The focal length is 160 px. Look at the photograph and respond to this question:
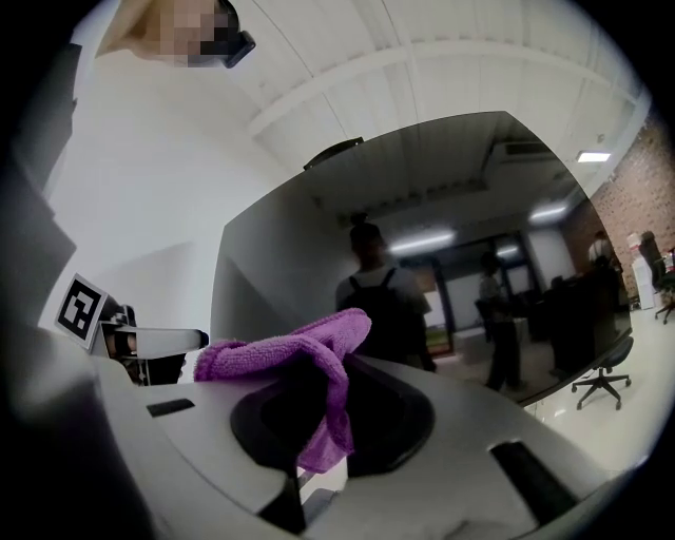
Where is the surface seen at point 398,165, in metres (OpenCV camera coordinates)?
(0.156, -0.277, 0.357)

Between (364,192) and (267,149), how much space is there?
1.56 m

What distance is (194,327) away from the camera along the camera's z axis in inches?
20.67

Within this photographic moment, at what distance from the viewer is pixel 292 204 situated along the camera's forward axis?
467mm

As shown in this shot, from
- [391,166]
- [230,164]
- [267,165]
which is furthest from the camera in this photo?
[267,165]

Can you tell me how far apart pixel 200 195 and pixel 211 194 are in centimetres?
7.1

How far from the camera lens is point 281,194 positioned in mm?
516

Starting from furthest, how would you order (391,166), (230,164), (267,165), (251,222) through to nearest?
(267,165), (230,164), (251,222), (391,166)

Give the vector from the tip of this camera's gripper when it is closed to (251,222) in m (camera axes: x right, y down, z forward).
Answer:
(-0.322, -0.239, 0.441)

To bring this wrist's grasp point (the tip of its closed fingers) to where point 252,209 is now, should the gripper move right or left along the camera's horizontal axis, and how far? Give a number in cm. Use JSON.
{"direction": "left", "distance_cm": 34.0}

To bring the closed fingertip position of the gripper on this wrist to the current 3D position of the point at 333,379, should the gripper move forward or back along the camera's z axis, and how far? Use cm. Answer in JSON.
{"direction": "back", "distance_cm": 2.7}

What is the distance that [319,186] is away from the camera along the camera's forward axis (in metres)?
0.44

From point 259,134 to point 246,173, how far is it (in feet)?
2.03

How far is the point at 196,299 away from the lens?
1.865 ft

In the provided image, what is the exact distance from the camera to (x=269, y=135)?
121.9cm

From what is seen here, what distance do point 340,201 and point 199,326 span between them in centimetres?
76.0

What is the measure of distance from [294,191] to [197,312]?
25.95 inches

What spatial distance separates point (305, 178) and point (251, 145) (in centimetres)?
118.8

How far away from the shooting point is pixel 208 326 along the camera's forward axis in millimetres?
583

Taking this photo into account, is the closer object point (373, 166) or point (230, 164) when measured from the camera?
point (373, 166)

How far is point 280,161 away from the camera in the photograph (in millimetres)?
1435

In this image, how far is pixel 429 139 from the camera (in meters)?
0.34

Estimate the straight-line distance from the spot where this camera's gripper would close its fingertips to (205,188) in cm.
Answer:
107.4

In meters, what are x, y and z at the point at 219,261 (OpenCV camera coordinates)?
(-0.496, -0.042, 0.578)

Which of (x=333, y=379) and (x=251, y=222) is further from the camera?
(x=251, y=222)

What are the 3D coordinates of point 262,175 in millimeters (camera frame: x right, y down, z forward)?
(-645, -809, 1156)
